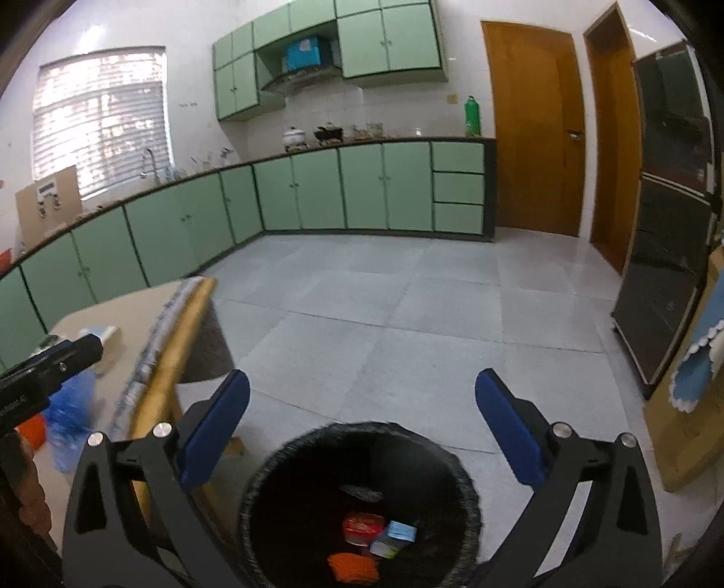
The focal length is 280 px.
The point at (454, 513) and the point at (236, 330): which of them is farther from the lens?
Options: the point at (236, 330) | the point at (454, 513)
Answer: the point at (236, 330)
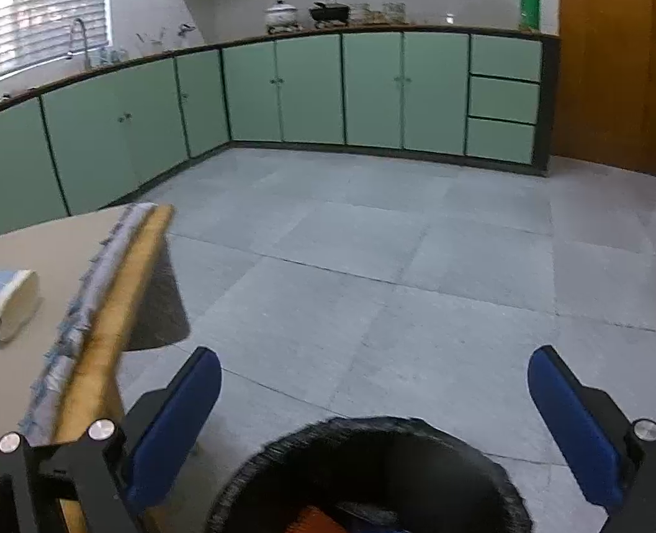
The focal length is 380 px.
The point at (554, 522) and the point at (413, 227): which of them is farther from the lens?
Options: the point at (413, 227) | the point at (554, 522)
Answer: the point at (413, 227)
